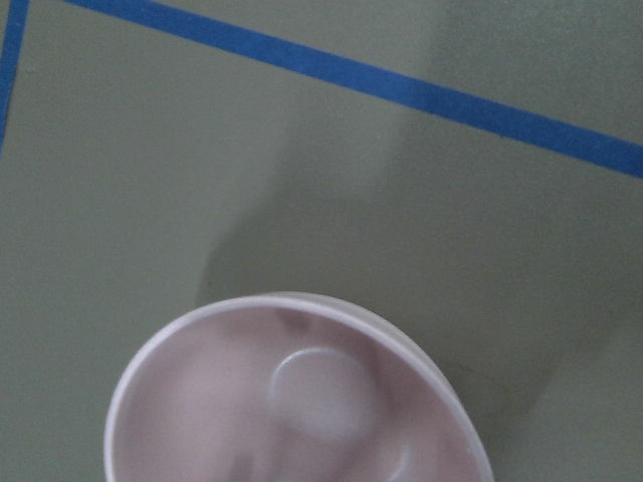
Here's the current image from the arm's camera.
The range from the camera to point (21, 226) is 9 in.
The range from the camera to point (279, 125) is 7 in.
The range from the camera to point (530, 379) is 7 in.
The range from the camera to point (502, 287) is 7 in.
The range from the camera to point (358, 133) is 7 in.
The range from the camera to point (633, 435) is 7 in.
